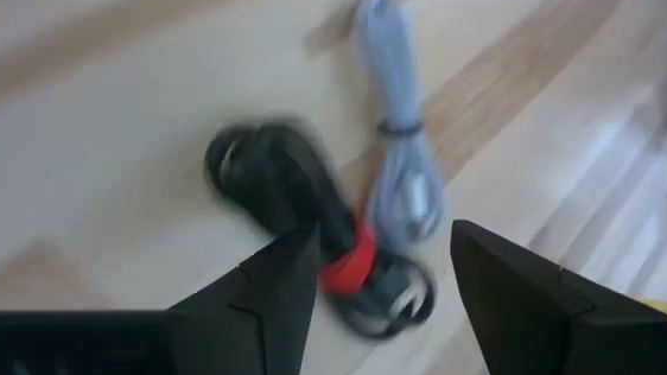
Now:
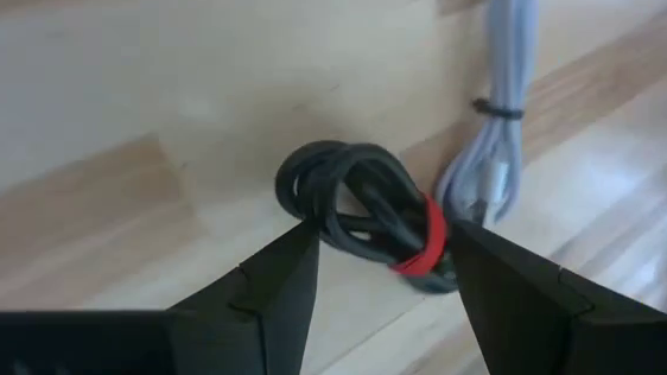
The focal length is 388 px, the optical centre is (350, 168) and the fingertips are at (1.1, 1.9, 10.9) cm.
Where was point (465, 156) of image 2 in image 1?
[382, 179]
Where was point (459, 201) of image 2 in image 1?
[391, 222]
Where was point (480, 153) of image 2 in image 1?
[393, 174]
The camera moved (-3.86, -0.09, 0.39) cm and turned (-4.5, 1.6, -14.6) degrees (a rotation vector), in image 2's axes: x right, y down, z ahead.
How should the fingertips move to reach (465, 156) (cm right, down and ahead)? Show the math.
Match in image 1: (382, 179)
Lens distortion: small
Corrected for the turn = (382, 179) rotated by (4.5, -1.6, 14.6) degrees = (371, 155)
Disparity in x = 371 - 465 = -94 px
Pixels from centre = 371 - 350 = 21 px
Depth = (focal length * move right - pixels from centre * move ahead) / disparity = (388 * (-3.86) - 21 * 0.39) / (-94) = (-1497.68 - 8.19) / (-94) = -1505.87 / (-94) = 16.0 cm
Right of the camera = (x - centre x) * depth / focal length = (465 - 350) * 16.0 / 388 = 4.7 cm
Down from the camera = (y - centre y) * depth / focal length = (156 - 168) * 16.0 / 388 = -0.5 cm
From the fingertips = (right, down, depth) - fingertips = (4.7, -0.5, 16.0) - (1.1, 1.9, 10.9) = (3.6, -2.4, 5.1) cm
Is that point where the fingertips would close? no
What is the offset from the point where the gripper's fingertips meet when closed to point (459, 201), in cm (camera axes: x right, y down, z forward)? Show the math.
Match in image 1: (391, 222)
Lens distortion: small
Corrected for the turn = (391, 222) rotated by (4.5, -1.6, 14.6) degrees = (369, 199)
Disparity in x = 369 - 459 = -90 px
Pixels from centre = 369 - 350 = 19 px
Depth = (focal length * move right - pixels from centre * move ahead) / disparity = (388 * (-3.86) - 19 * 0.39) / (-90) = (-1497.68 - 7.41) / (-90) = -1505.09 / (-90) = 16.7 cm
Right of the camera = (x - centre x) * depth / focal length = (459 - 350) * 16.7 / 388 = 4.7 cm
Down from the camera = (y - centre y) * depth / focal length = (201 - 168) * 16.7 / 388 = 1.4 cm
From the fingertips = (right, down, depth) - fingertips = (4.7, 1.4, 16.7) - (1.1, 1.9, 10.9) = (3.6, -0.5, 5.8) cm
Is that point where the fingertips would close? no
